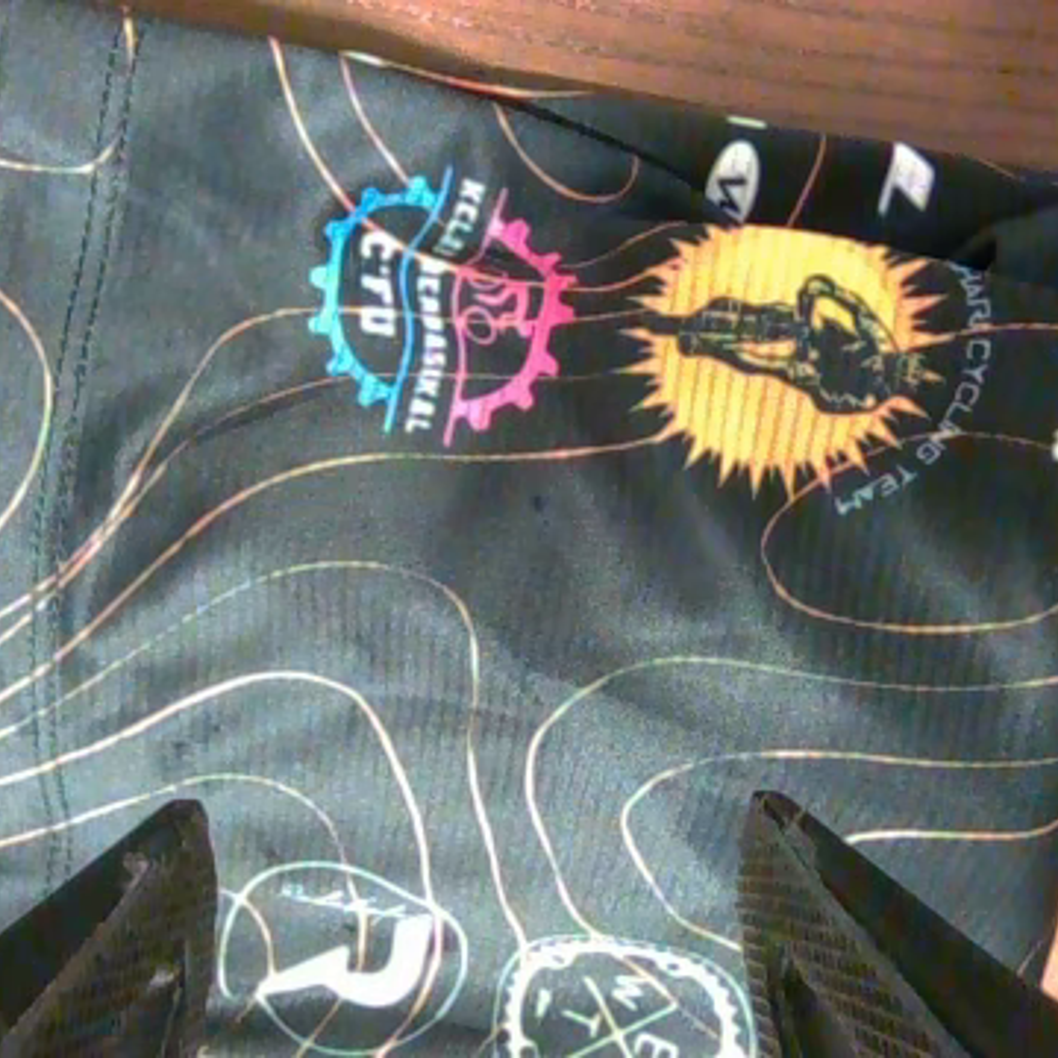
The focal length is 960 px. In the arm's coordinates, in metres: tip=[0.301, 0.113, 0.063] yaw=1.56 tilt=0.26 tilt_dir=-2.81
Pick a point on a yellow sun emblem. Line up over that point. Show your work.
Yellow sun emblem: pixel (783, 336)
Spot straight below the gripper: (500, 703)
Offset right in the image: about 0.036 m
Offset up in the image: about 0.053 m
Image right, in the arm's axes = (cos(yaw), sin(yaw)) = (cos(1.56), sin(1.56)) = (0.011, 1.000)
Image up, in the arm's axes = (-sin(yaw), cos(yaw)) = (-1.000, 0.011)
Move = offset right * image right + offset up * image up = 0.036 * (0.011, 1.000) + 0.053 * (-1.000, 0.011) = (-0.053, 0.037) m
Goal = tip + move = (0.301, 0.113) + (-0.053, 0.037) = (0.248, 0.150) m
Distance to move = sqrt((-0.053)^2 + 0.037^2) = 0.065 m
Already lined up (within 0.02 m)? 0.065 >= 0.02, so no
